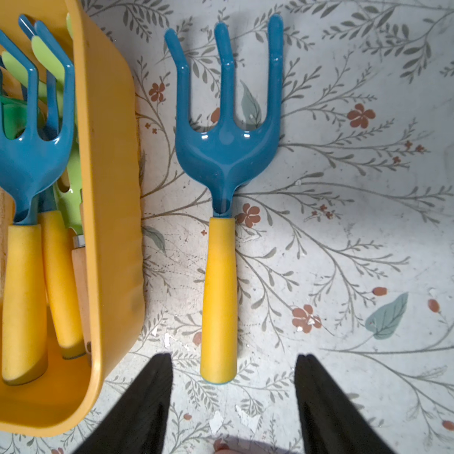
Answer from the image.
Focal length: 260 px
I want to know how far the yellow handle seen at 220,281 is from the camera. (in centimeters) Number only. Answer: 16.8
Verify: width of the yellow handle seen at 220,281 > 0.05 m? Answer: no
